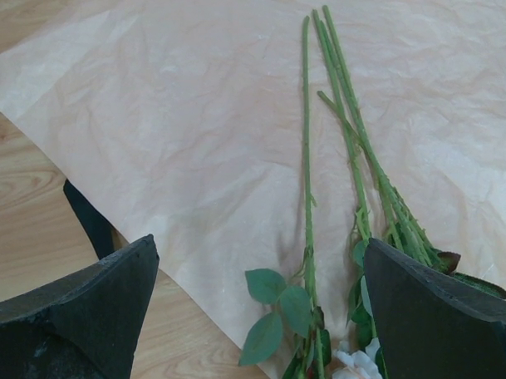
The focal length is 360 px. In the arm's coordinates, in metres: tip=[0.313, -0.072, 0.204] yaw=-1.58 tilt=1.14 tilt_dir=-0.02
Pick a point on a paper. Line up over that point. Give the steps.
Paper: at (148, 87)
Spot straight below the gripper: (253, 272)
Offset right in the image: about -0.109 m
Offset up in the image: about 0.178 m
Image right, in the arm's axes = (cos(yaw), sin(yaw)) = (cos(-1.58), sin(-1.58)) = (-0.009, -1.000)
Image up, in the arm's axes = (-sin(yaw), cos(yaw)) = (1.000, -0.009)
Move = offset right * image right + offset up * image up = -0.109 * (-0.009, -1.000) + 0.178 * (1.000, -0.009) = (0.179, 0.107) m
Target = tip + move = (0.313, -0.072) + (0.179, 0.107) = (0.492, 0.035) m
Length of the move = sqrt(0.179^2 + 0.107^2) = 0.209 m
Already lined up (within 0.02 m)? 0.209 >= 0.02, so no
